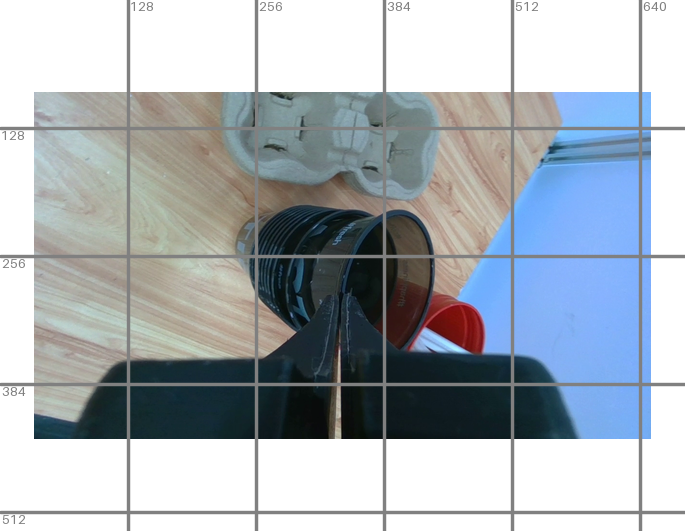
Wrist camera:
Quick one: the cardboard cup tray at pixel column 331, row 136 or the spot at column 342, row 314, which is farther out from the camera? cardboard cup tray at pixel column 331, row 136
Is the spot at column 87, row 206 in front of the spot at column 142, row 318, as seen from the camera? Yes.
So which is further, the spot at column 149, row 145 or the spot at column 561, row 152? spot at column 561, row 152
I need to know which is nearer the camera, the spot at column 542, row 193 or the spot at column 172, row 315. spot at column 172, row 315
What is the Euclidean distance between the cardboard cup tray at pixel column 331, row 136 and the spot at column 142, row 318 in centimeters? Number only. 23.6
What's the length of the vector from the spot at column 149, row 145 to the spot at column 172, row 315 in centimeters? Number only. 15.1
